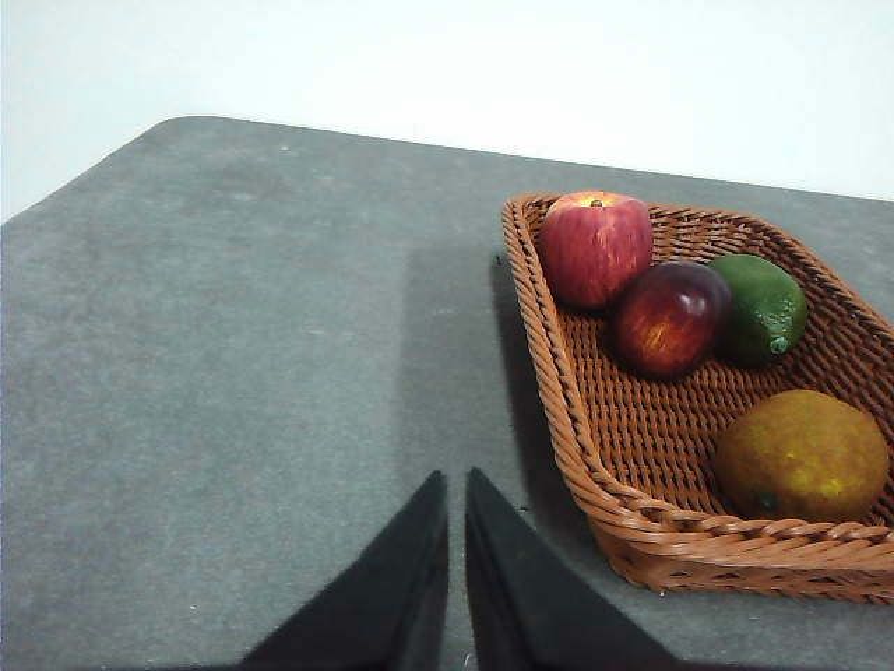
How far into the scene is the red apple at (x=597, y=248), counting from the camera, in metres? Approx. 0.370 metres.
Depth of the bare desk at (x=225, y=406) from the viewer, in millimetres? Approx. 312 millimetres.
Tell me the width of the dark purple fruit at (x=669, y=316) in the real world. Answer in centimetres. Approx. 6.8 centimetres.
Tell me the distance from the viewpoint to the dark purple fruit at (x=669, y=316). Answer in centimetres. Approx. 32.8 centimetres.
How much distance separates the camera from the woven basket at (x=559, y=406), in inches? Approx. 9.5 inches.
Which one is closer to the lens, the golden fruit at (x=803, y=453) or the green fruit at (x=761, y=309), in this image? The golden fruit.
